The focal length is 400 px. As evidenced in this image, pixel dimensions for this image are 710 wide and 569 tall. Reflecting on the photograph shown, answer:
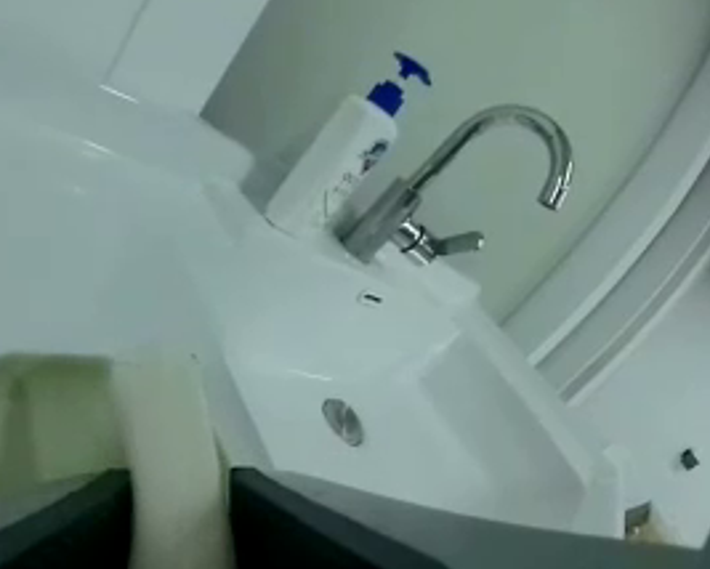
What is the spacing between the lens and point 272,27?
491mm

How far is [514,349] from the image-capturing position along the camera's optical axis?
89.6 centimetres

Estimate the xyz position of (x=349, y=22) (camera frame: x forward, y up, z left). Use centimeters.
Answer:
(55.2, 38.0, -1.7)

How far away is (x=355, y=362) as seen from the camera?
0.602 meters

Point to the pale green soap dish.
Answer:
(25, 416)

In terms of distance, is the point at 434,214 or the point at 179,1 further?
the point at 434,214

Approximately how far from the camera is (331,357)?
1.827ft

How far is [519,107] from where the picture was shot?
0.445 meters

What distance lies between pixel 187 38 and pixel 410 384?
0.626 meters

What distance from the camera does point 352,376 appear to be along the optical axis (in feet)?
2.000

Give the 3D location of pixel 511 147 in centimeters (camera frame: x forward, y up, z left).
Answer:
(97.9, 31.1, -38.1)

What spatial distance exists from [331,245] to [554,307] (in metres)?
1.489

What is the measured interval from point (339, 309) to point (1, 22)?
463 millimetres

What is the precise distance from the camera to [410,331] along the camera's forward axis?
65.1 centimetres

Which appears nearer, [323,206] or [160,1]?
[160,1]

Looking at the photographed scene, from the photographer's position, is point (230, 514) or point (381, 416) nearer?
point (230, 514)

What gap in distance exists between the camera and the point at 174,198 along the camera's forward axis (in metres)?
0.331

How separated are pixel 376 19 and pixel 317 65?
0.386ft
